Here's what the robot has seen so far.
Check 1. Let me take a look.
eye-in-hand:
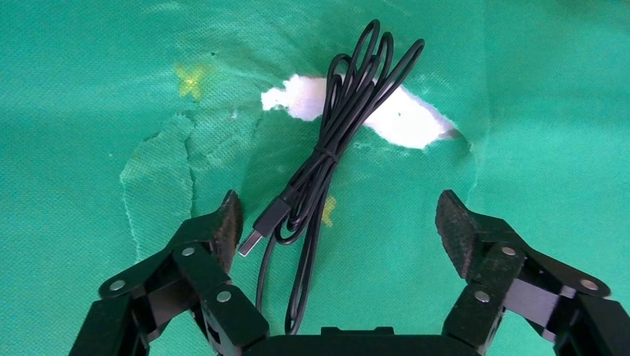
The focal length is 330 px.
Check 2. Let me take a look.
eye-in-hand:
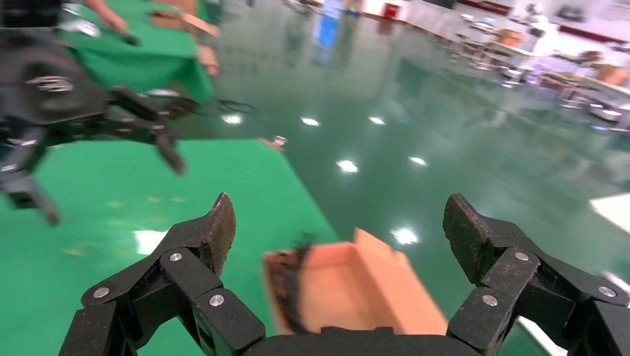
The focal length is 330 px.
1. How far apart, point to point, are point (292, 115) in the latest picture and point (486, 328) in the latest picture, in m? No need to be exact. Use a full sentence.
Taking depth into account, point (292, 115) in the latest picture and point (486, 328) in the latest picture are 3.19m apart.
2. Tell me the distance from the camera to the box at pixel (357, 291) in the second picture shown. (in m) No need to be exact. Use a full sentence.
The depth of the box at pixel (357, 291) in the second picture shown is 0.59m.
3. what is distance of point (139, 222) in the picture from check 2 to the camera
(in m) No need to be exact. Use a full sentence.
From the lens, point (139, 222) in the picture from check 2 is about 0.62m away.
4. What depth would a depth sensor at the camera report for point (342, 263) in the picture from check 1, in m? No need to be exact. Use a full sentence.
From the lens, point (342, 263) in the picture from check 1 is about 0.19m away.
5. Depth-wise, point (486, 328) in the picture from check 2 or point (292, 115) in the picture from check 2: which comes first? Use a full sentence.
Between point (486, 328) in the picture from check 2 and point (292, 115) in the picture from check 2, the one that comes first in depth is point (486, 328) in the picture from check 2.
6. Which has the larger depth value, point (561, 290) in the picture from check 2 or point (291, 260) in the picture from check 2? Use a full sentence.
Of point (561, 290) in the picture from check 2 and point (291, 260) in the picture from check 2, the one farther from the camera is point (291, 260) in the picture from check 2.
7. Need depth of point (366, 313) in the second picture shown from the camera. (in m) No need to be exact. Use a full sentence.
Looking through the camera, point (366, 313) in the second picture shown is about 0.57m away.
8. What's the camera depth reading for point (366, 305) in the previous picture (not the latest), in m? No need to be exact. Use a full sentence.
The depth of point (366, 305) in the previous picture (not the latest) is 0.19m.
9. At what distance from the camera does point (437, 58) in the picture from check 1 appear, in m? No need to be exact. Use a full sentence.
The range from the camera to point (437, 58) in the picture from check 1 is 0.19m.
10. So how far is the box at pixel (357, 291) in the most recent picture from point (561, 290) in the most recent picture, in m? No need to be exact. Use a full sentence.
Measured point to point, the box at pixel (357, 291) in the most recent picture and point (561, 290) in the most recent picture are 0.53m apart.
